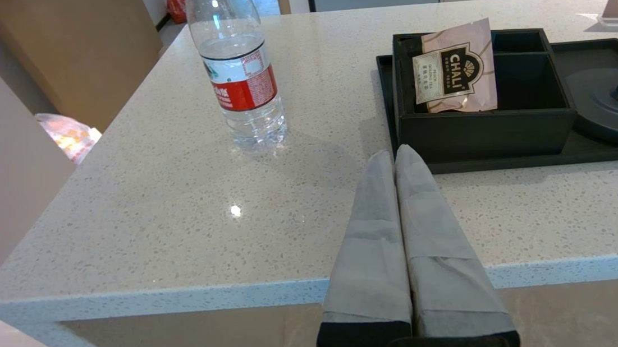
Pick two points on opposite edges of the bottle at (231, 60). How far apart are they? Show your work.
Real span ≈ 5.8 cm
Edge pixels: (205, 67), (266, 51)
Apparent span = √((266 - 205)² + (67 - 51)²) = 63 px
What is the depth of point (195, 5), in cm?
30.2
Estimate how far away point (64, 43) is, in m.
1.68
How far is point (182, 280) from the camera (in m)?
0.31
